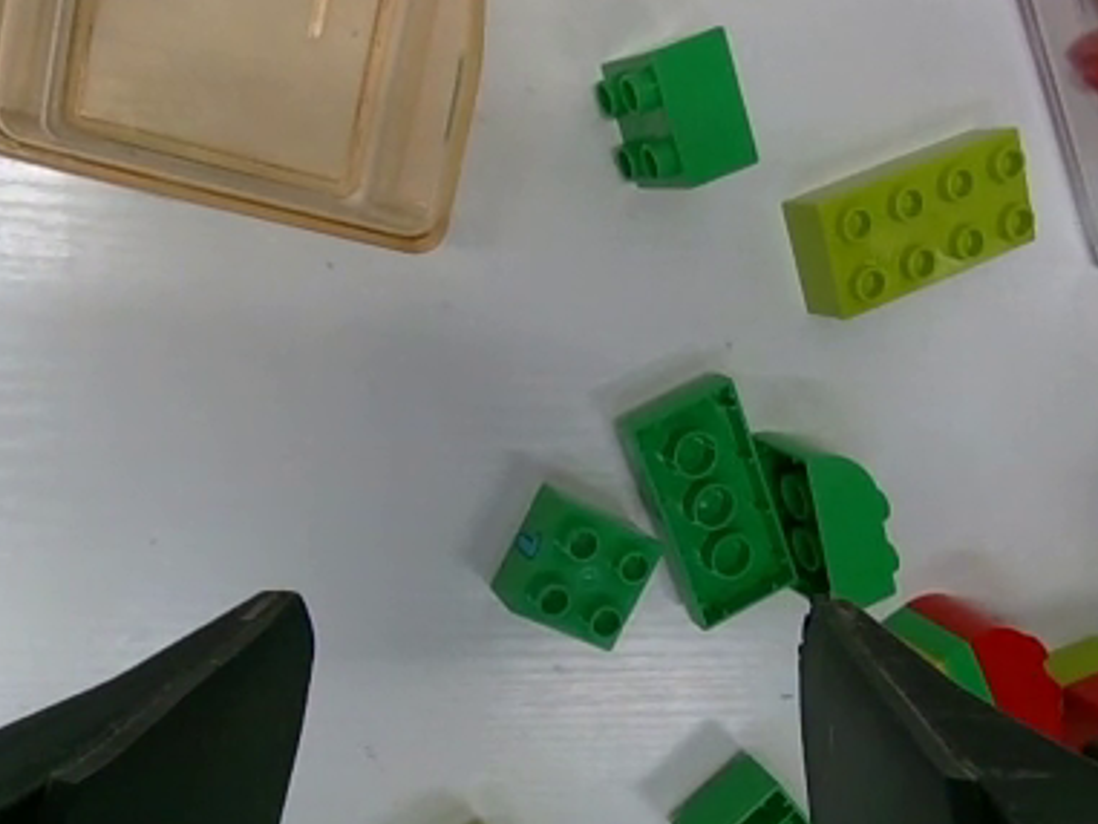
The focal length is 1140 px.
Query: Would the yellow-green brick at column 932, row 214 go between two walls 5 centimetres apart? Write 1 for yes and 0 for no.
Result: 1
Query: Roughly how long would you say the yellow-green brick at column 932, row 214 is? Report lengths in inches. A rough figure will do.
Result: 3
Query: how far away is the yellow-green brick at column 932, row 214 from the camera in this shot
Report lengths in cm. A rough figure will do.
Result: 30
